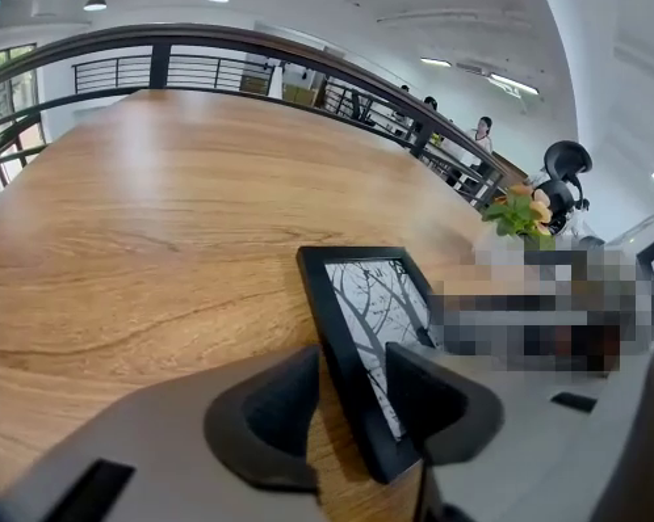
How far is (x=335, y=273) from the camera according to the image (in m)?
0.15

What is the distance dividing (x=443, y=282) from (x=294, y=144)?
1.082 ft

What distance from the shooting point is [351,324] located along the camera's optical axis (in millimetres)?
124

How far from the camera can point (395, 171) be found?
43.9cm

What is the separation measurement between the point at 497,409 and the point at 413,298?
126 mm

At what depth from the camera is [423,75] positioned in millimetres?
3736

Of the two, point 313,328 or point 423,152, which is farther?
point 423,152

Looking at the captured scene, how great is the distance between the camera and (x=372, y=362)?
121 millimetres

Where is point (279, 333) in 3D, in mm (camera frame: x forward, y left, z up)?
(116, 29, -44)

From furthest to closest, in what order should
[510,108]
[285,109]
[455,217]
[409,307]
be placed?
[510,108] → [285,109] → [455,217] → [409,307]

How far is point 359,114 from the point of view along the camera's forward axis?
3539 millimetres

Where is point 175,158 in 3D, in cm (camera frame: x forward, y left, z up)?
(19.3, 18.6, 12.0)

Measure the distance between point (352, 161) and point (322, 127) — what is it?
0.742ft

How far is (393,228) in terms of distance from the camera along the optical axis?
240 millimetres

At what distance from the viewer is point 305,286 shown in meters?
0.14

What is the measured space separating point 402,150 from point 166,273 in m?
0.88

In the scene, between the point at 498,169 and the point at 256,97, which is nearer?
the point at 256,97

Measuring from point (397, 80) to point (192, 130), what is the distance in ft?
22.17

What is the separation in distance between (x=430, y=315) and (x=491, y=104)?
19.385 ft

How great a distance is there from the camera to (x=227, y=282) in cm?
12.6

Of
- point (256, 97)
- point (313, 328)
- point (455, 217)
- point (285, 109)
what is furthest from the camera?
point (256, 97)

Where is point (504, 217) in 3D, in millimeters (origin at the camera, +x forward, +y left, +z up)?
(213, -252, 61)

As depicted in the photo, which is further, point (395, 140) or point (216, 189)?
point (395, 140)
